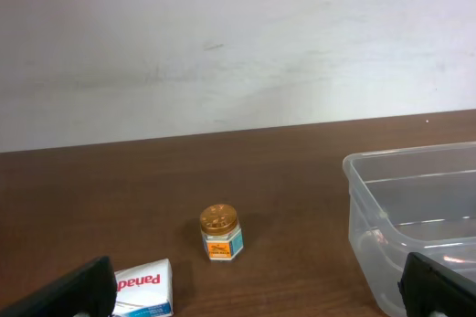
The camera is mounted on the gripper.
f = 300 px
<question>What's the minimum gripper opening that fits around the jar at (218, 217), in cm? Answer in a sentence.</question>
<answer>For the jar at (218, 217), the width is 3.8cm.</answer>
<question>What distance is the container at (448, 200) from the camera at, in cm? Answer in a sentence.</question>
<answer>The range from the camera to the container at (448, 200) is 32.4cm.</answer>
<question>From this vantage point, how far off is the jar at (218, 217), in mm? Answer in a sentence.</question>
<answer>Along the camera's viewing axis, the jar at (218, 217) is 299mm out.</answer>
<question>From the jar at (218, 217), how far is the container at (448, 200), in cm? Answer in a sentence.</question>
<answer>The jar at (218, 217) and the container at (448, 200) are 25.0cm apart.</answer>
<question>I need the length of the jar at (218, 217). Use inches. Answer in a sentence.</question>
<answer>The maximum extent of the jar at (218, 217) is roughly 2.3in.</answer>
